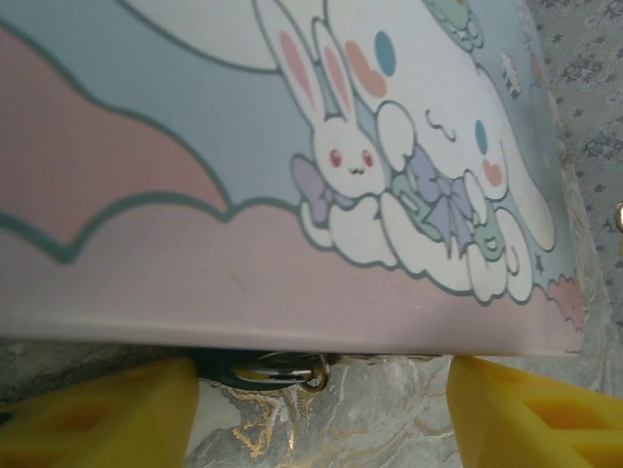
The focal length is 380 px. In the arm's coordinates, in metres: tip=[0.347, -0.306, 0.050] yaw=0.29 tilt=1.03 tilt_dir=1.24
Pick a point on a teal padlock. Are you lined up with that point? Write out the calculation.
Teal padlock: pixel (263, 370)
Spot straight below the gripper: (244, 375)
Error right in the picture ≈ -0.008 m (as if seen from straight overhead; perspective puts the point's pixel right of the landing spot)
Error up in the picture ≈ 0.002 m
Picture right, in the arm's axes = (cos(yaw), sin(yaw)) = (cos(0.29), sin(0.29)) = (0.958, 0.286)
Picture up, in the arm's axes = (-sin(yaw), cos(yaw)) = (-0.286, 0.958)
Move = error right × picture right + error up × picture up = -0.008 × (0.958, 0.286) + 0.002 × (-0.286, 0.958) = (-0.008, 0.000) m
Goal = tip + move = (0.347, -0.306) + (-0.008, 0.000) = (0.339, -0.306) m
Length of the move = √((-0.008)² + 0.000²) = 0.008 m
Lined up (within 0.02 m)? 0.008 < 0.02, so yes
